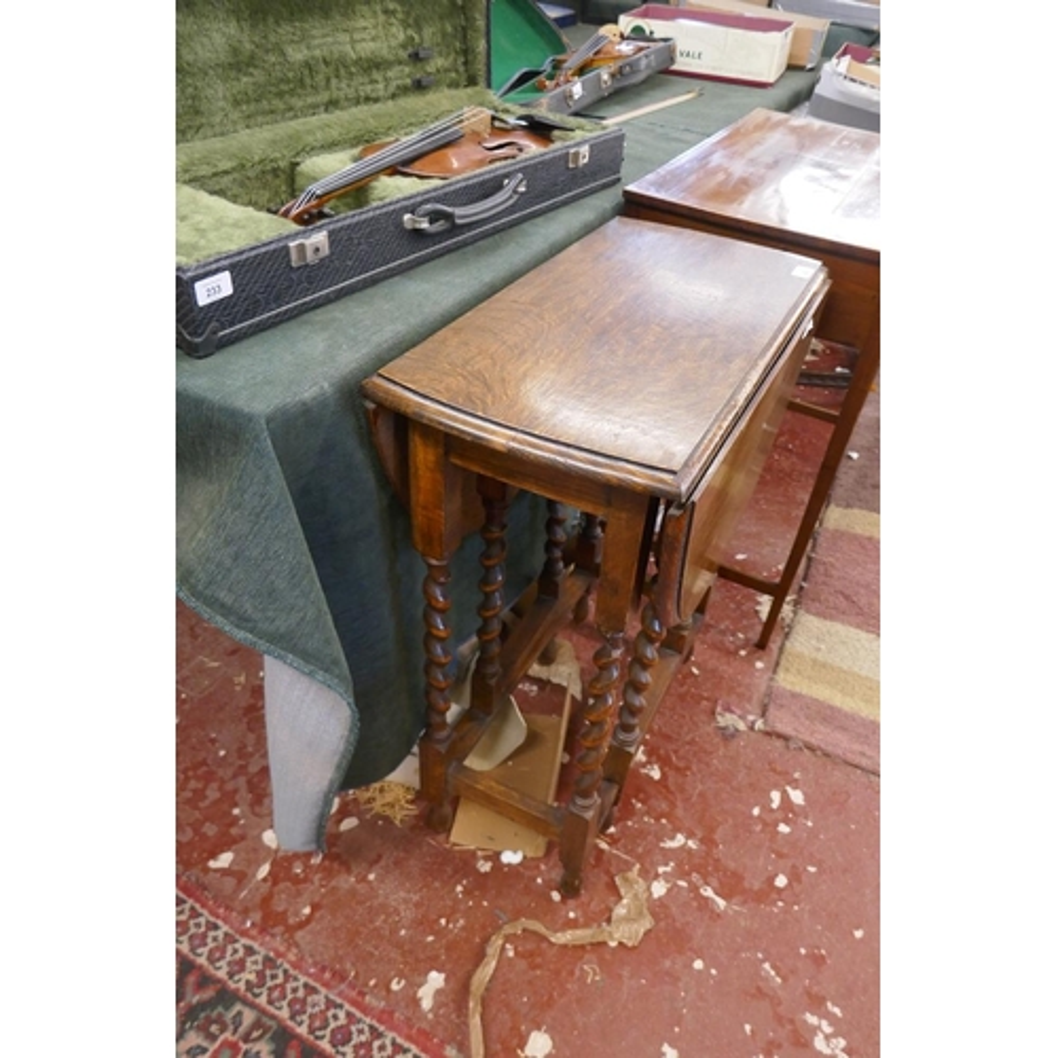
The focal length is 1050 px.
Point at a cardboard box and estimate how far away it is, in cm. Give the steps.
Pixel: (851, 89)
Opposite edges: (841, 123), (862, 47)
Apparent size = sqrt((862 - 841)^2 + (123 - 47)^2) = 79 px
Actual size: about 20.2 cm
Distance = focal length * actual size / apparent size = 1050 * 20.2 / 79 = 268.5 cm
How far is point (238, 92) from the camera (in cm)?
182.0
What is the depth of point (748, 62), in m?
2.84
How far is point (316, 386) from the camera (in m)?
1.31
